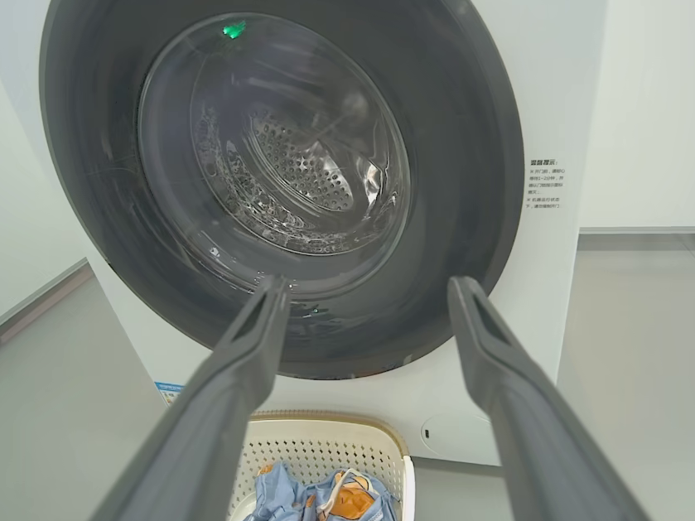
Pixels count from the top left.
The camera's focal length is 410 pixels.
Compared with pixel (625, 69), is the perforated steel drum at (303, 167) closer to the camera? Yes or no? yes
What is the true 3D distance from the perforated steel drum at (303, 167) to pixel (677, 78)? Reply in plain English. Estimated: 829 mm.
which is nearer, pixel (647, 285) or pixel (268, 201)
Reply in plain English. Pretty sure it's pixel (268, 201).
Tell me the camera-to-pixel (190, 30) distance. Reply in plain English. 343 mm or so.
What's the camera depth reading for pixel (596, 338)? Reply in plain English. It's roughly 775 mm from the lens.
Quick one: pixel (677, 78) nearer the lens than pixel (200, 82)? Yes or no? no
